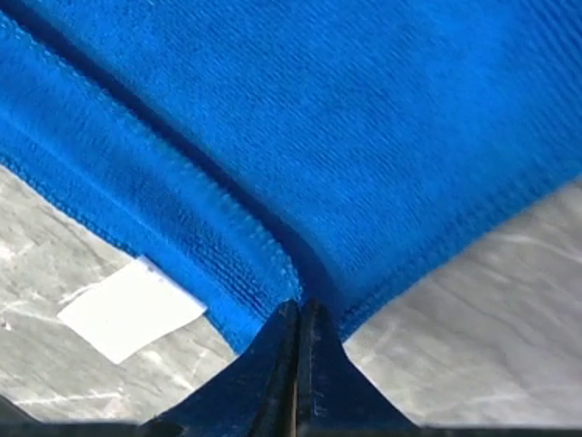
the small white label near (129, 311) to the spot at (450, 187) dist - 0.128 m
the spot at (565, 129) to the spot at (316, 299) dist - 0.067 m
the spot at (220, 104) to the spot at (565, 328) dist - 0.095 m
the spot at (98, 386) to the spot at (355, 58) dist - 0.196 m
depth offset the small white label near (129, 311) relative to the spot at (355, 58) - 0.091 m
